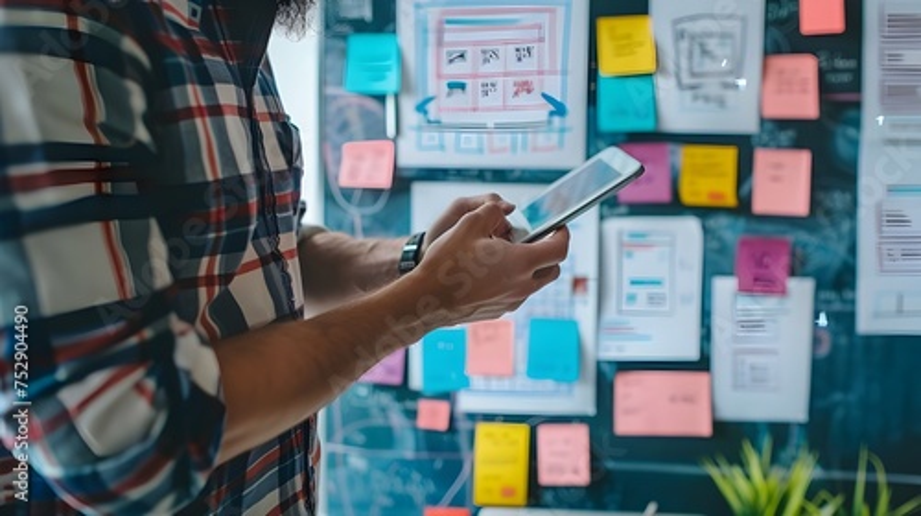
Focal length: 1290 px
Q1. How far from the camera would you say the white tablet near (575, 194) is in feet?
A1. 4.2 ft.

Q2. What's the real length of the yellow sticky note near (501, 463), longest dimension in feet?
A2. 0.3 ft.

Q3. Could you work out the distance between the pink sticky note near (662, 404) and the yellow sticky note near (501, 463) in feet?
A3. 0.7 ft.

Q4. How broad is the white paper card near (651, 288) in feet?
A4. 0.4 ft.

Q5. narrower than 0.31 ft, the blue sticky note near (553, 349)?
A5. Yes.

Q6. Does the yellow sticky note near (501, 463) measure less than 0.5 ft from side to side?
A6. Yes.

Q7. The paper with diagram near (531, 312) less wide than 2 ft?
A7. Yes.

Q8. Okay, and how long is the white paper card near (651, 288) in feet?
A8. 0.6 ft.

